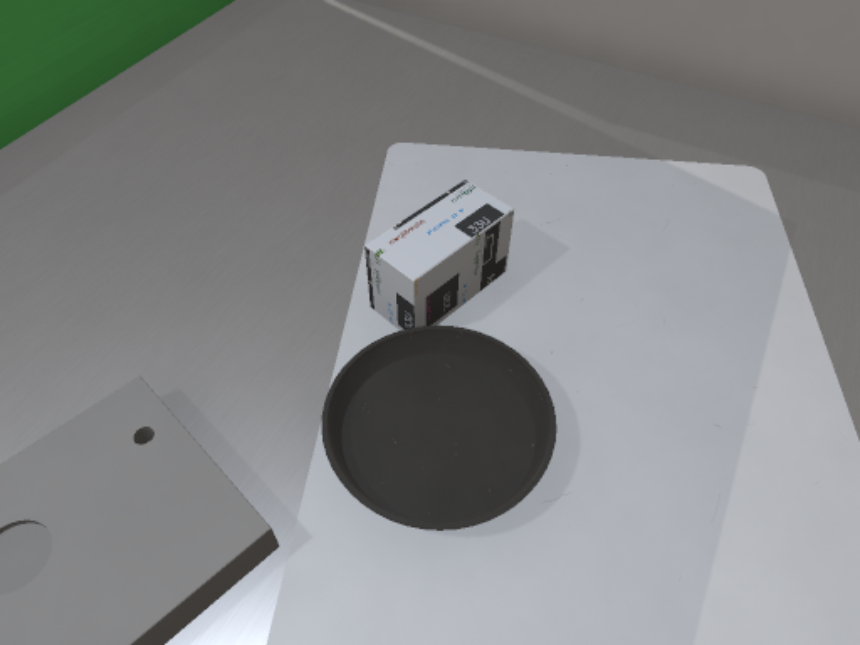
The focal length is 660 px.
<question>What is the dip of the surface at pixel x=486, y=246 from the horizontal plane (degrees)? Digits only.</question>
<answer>90</answer>
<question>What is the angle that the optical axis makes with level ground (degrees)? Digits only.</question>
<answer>50</answer>
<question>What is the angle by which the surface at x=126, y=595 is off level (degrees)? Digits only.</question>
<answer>0</answer>
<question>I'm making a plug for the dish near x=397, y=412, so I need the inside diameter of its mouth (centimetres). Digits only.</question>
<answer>14</answer>
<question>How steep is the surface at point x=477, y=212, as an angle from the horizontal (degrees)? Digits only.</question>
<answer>0</answer>
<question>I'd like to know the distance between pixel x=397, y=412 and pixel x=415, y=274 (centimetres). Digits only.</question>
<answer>9</answer>
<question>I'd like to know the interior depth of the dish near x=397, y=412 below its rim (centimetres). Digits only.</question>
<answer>2</answer>
